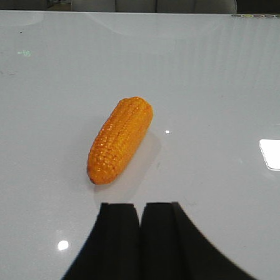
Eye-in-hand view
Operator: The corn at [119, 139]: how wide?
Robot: Maybe 4.6 cm.
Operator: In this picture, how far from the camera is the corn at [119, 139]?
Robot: Maybe 32.3 cm.
